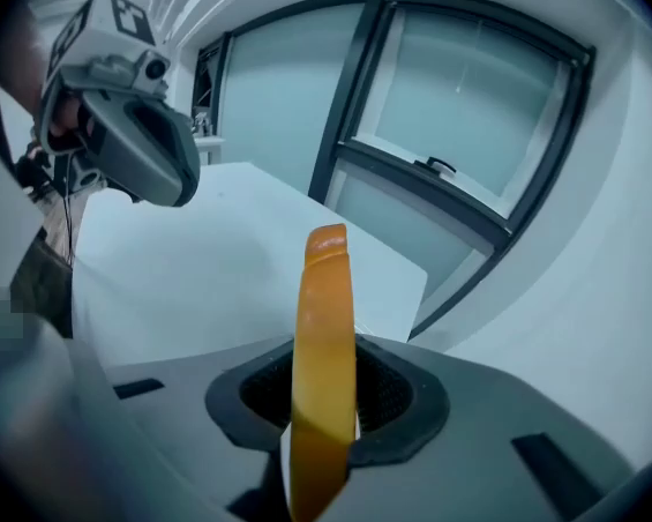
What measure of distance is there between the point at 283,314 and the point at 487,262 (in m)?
0.817

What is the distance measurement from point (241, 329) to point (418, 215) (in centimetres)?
80.2

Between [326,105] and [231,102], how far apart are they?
1.167 m

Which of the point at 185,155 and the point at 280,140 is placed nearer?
the point at 185,155

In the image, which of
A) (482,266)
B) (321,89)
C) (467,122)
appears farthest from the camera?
(321,89)

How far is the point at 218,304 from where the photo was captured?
221mm

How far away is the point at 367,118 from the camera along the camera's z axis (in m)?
0.668

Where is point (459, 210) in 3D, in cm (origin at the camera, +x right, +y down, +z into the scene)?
(53.1, -19.4, 57.1)

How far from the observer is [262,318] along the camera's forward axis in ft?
0.745

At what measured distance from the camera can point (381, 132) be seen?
2.192 feet

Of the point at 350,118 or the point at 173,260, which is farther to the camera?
the point at 350,118

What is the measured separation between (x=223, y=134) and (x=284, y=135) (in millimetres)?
1023

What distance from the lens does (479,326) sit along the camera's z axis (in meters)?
0.426

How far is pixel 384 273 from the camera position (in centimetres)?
36.7

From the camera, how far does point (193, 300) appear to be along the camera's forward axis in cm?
21.1

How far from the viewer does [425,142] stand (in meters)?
0.580

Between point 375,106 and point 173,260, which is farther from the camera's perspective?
point 375,106

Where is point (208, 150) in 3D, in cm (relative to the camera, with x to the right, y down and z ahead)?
(-70.2, -64.3, 80.7)

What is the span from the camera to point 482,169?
486 millimetres

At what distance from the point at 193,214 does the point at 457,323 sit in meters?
0.916

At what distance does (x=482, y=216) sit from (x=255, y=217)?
780mm

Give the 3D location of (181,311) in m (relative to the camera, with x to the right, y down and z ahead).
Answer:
(-0.195, 0.070, 0.195)

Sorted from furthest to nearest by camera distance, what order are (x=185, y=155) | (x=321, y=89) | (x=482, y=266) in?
1. (x=321, y=89)
2. (x=482, y=266)
3. (x=185, y=155)
